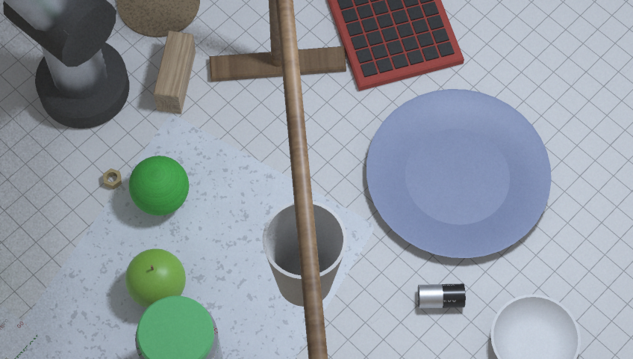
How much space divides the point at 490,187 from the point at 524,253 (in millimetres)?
86

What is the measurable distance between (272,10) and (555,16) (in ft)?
1.226

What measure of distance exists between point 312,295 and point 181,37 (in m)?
0.615

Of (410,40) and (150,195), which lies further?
(410,40)

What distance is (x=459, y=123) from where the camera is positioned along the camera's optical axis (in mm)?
1556

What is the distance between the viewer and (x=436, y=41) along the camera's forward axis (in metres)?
1.587

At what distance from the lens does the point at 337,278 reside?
1484mm

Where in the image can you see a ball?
(158, 185)

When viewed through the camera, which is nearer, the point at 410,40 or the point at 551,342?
the point at 551,342

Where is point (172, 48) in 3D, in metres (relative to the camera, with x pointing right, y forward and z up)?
(-0.166, 1.549, 0.150)

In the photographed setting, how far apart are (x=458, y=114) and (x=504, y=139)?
0.060 meters

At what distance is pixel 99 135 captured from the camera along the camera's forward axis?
155.3 cm

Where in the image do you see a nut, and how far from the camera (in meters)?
(110, 173), 1.526 meters

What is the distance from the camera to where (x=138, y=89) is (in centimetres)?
157.8

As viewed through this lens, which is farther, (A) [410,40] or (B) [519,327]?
(A) [410,40]

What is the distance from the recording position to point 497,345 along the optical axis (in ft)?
4.717

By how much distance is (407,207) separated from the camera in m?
1.510

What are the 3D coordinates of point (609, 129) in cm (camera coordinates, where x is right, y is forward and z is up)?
(34.1, 156.1, 5.8)

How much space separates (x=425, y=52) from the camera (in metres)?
1.581
